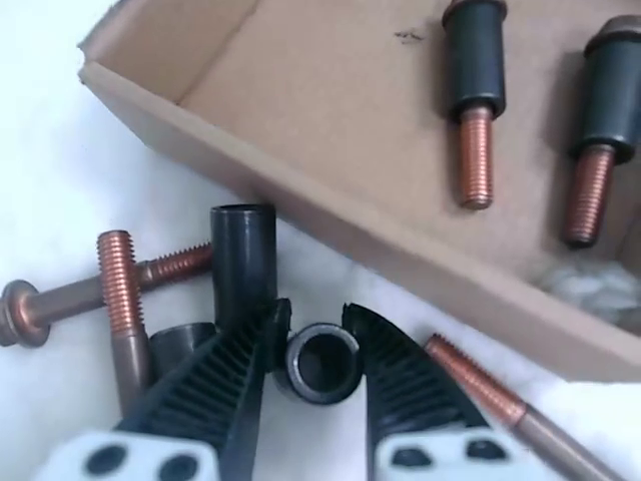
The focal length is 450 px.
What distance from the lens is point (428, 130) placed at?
0.154 meters

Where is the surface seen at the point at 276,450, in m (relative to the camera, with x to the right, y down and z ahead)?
(-0.016, 0.060, 0.129)

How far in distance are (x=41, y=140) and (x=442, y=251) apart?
0.140 m

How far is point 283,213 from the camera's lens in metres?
0.138

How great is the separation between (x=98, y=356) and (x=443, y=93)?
14.0cm

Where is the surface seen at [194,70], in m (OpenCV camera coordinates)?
(-0.047, -0.059, 0.156)

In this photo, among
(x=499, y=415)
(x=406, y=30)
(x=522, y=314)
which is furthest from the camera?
(x=406, y=30)

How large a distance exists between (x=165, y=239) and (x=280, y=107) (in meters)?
0.060

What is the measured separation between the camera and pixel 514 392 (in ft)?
0.435

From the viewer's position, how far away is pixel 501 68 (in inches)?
5.67

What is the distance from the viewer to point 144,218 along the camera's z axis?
0.146 metres

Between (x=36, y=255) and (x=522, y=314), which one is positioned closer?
(x=522, y=314)

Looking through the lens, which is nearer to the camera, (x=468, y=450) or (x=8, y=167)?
(x=468, y=450)

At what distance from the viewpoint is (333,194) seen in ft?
0.340

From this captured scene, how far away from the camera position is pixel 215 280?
12.7 centimetres

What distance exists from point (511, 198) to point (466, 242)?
0.021 metres

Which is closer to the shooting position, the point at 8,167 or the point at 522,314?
the point at 522,314

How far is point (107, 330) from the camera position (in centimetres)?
13.7

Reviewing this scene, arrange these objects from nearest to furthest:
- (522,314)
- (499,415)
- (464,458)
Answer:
1. (464,458)
2. (522,314)
3. (499,415)

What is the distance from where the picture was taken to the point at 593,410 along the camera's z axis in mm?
129

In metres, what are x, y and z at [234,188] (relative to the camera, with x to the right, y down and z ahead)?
(-0.030, -0.016, 0.141)

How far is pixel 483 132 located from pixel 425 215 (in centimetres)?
3.1

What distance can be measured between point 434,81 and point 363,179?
4.5 centimetres
